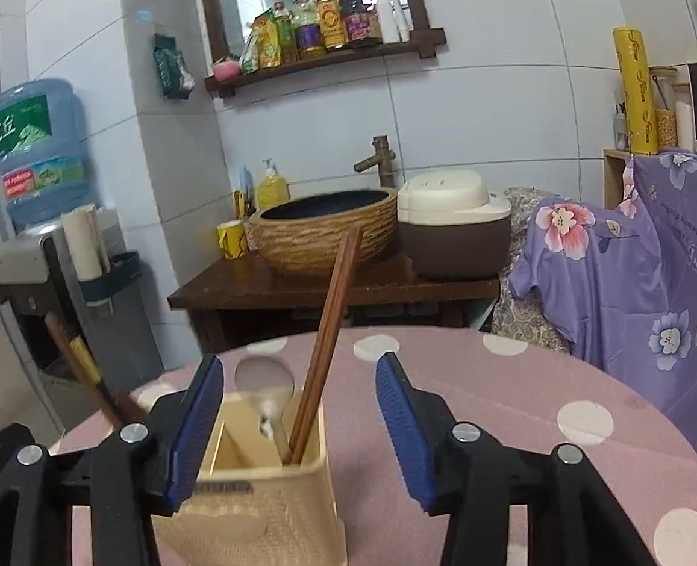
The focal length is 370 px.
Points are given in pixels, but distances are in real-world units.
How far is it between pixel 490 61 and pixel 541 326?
0.783 metres

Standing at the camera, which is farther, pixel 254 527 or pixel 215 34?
pixel 215 34

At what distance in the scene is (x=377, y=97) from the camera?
1.031 metres

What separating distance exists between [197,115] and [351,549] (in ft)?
3.888

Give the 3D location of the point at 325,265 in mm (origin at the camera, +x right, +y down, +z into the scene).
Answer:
(-52, -39, 818)

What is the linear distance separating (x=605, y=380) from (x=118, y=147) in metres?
1.140

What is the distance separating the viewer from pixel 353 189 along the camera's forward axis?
3.650 feet

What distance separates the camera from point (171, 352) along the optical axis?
1.047 meters

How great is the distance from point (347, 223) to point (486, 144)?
0.580 metres

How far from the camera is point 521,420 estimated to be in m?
0.359

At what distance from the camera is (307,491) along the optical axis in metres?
0.175

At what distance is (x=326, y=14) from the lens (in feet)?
2.851

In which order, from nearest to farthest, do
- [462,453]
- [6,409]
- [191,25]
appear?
[462,453] → [6,409] → [191,25]

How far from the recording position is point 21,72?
723 millimetres

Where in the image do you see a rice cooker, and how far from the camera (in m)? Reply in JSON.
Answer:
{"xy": [451, 221], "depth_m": 0.649}

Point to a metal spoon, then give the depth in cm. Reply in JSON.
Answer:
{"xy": [261, 381], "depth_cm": 21.3}

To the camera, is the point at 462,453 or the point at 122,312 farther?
the point at 122,312

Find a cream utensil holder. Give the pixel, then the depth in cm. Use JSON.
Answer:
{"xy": [267, 516], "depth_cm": 18.2}

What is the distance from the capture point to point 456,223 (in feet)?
2.120

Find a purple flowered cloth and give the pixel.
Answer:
(674, 288)

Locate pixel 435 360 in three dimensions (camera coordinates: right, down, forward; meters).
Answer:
(0.122, 0.108, 0.497)
